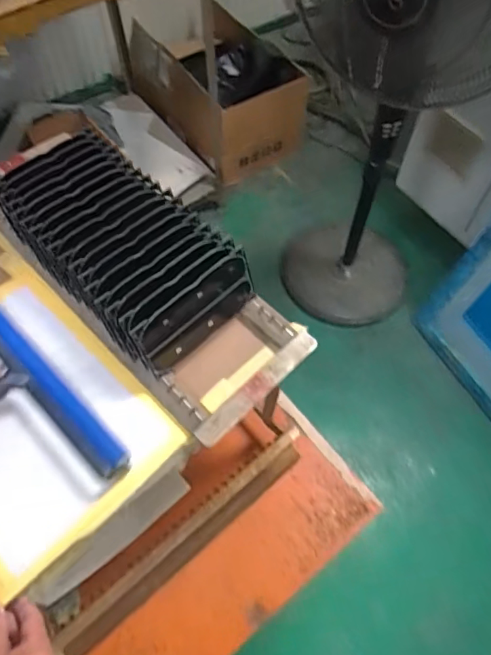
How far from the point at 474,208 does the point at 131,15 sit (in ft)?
4.42

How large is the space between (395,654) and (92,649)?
72.8 cm

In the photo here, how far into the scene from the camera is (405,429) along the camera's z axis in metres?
1.49

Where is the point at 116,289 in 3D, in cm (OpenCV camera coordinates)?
(-14.3, -4.3, 55.6)

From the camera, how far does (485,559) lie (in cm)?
126.2

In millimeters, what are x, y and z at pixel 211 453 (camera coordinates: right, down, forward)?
(-54, 193, 799)

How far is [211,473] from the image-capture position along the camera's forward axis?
0.80m

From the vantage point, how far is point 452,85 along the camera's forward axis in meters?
0.88

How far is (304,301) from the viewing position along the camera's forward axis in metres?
1.61

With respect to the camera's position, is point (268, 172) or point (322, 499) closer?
point (322, 499)

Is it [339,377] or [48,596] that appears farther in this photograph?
[339,377]

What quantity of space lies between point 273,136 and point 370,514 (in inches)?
55.72

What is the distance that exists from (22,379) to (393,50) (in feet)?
2.92

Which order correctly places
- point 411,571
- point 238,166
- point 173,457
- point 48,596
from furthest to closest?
1. point 238,166
2. point 411,571
3. point 48,596
4. point 173,457

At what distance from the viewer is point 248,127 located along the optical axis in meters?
1.73

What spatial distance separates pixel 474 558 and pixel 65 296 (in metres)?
1.15

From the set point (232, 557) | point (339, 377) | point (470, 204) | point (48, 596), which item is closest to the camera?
point (48, 596)

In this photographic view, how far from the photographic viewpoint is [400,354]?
1531mm

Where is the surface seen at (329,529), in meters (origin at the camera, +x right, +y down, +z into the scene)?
(0.121, 0.292, 0.757)

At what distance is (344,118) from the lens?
203.2 centimetres

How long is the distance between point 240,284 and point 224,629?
1.523 ft

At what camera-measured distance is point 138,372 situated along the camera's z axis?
61.0 cm

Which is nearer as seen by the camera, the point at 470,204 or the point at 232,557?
the point at 232,557
